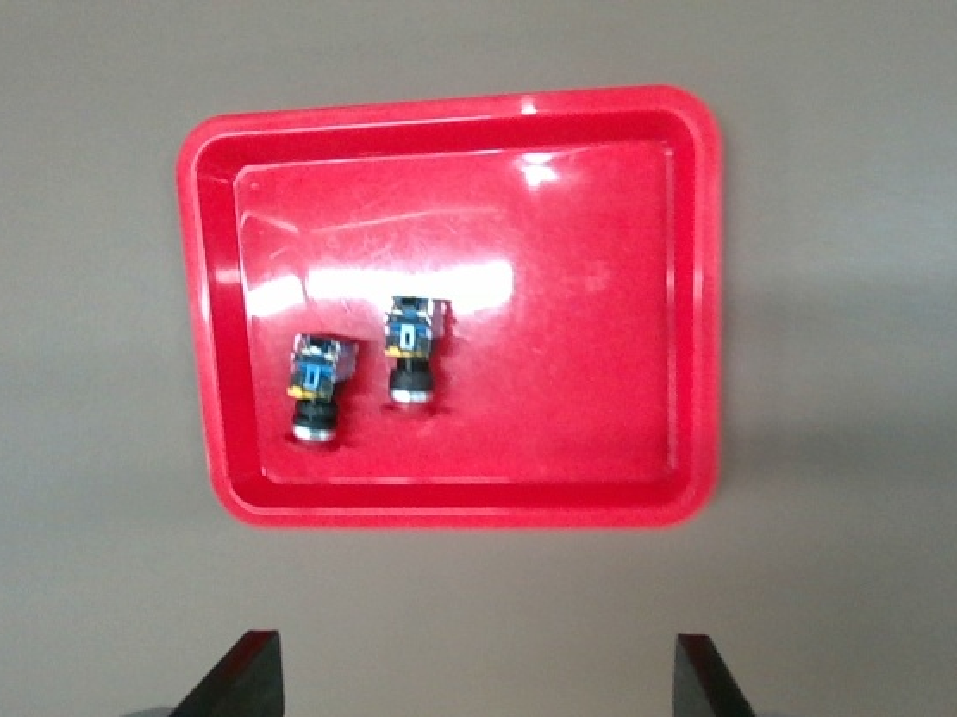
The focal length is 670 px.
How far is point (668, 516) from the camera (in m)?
0.422
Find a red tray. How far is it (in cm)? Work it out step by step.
Pixel: (559, 214)
Opposite edges: (194, 329), (717, 302)
Apparent span = sqrt((717 - 194)**2 + (329 - 302)**2) = 524 px
Real span ~ 33.2 cm
Depth = focal length * real span / apparent span = 670 * 33.2 / 524 = 42.5 cm
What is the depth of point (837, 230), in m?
0.411
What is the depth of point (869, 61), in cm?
39.3
